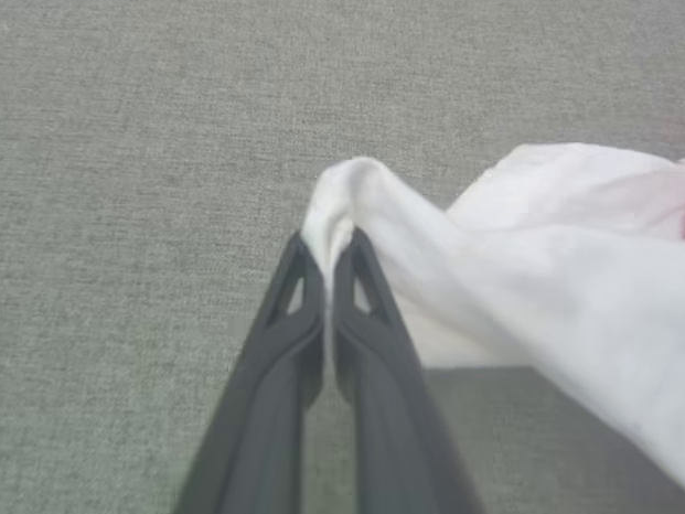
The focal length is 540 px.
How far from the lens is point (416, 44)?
0.702 feet

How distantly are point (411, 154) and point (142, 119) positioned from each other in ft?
0.31

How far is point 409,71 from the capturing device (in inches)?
8.10

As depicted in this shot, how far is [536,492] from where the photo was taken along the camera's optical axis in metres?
0.14

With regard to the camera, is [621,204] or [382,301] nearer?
[382,301]

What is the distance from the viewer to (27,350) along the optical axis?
0.478ft

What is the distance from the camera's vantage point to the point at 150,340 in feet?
0.49

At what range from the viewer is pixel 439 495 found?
2.36 inches

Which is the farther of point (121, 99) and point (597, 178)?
point (121, 99)

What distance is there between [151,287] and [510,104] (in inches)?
5.62

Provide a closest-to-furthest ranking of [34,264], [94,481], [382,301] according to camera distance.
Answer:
[382,301] < [94,481] < [34,264]

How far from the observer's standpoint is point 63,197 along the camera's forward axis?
16.7 cm

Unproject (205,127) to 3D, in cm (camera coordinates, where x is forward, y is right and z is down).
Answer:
(18.4, -4.7, -4.5)

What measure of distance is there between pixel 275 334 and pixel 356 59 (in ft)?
0.52

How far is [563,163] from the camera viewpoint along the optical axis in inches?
6.04

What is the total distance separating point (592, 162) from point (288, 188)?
93mm

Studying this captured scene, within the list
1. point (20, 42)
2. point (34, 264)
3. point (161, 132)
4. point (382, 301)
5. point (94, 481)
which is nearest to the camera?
point (382, 301)

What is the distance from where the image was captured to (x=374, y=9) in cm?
22.6

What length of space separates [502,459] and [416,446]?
0.09 meters

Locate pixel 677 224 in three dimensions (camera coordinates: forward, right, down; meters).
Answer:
(0.161, 0.102, -0.010)

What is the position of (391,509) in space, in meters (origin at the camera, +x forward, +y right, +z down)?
(0.061, 0.005, 0.027)

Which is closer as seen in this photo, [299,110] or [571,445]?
[571,445]

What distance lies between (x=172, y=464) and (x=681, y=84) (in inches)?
9.14
